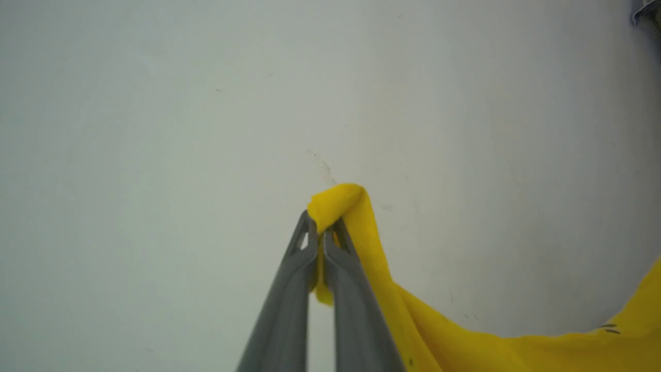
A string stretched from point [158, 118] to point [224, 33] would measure 17.0 cm.
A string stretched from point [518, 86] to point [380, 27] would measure 33.8 cm.
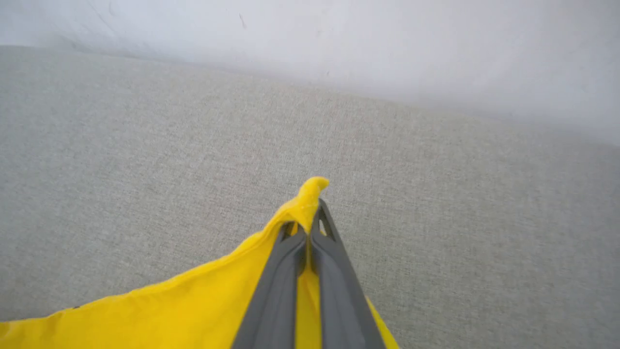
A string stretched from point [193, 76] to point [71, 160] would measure 14.7 cm.
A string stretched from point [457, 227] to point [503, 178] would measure 7.2 cm.
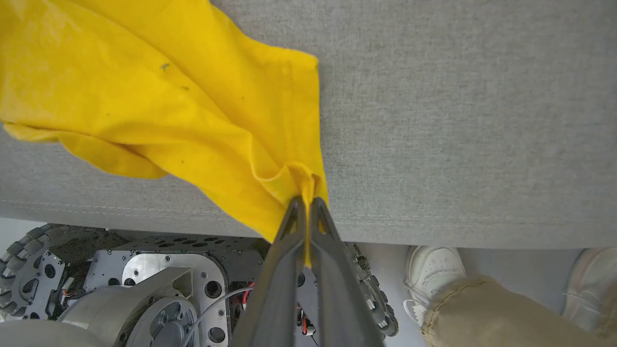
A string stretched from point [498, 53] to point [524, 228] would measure 10.0 cm.
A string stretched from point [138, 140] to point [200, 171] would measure 3.8 cm.
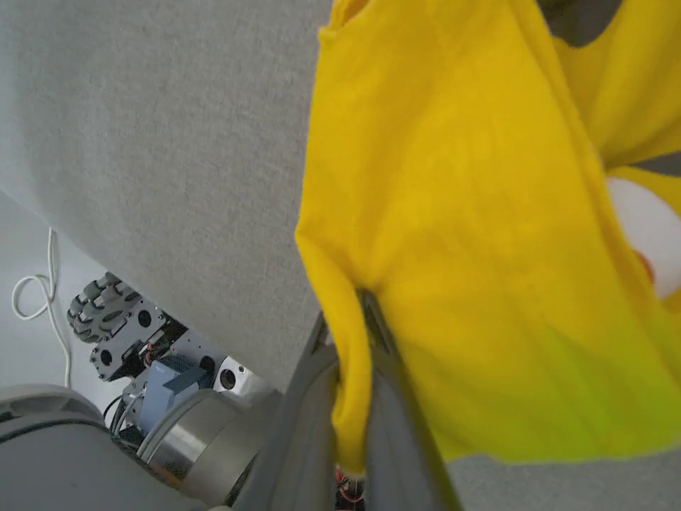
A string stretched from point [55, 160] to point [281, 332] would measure 17.6 cm.
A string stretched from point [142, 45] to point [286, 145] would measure 9.1 cm.
